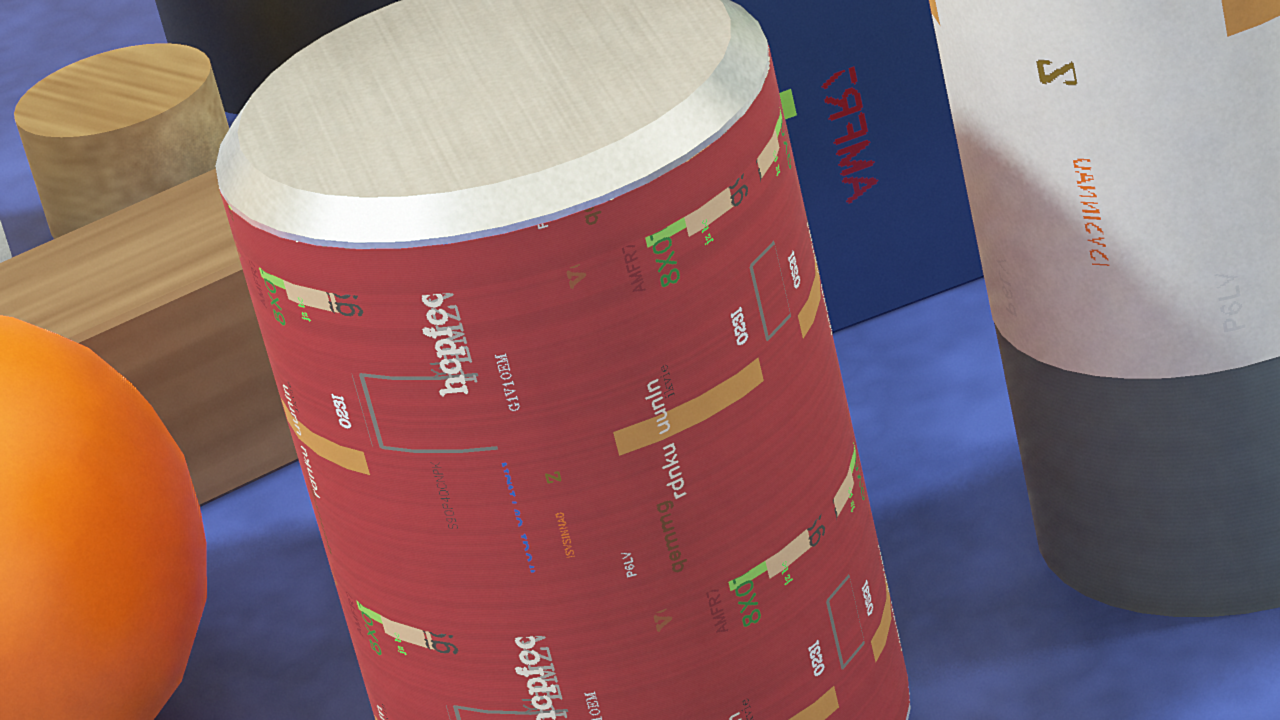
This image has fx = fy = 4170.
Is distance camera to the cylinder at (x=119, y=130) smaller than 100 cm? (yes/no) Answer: yes
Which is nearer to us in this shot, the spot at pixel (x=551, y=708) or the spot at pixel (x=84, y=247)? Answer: the spot at pixel (x=551, y=708)
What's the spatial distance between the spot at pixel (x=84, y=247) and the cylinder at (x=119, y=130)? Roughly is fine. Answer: 8 cm
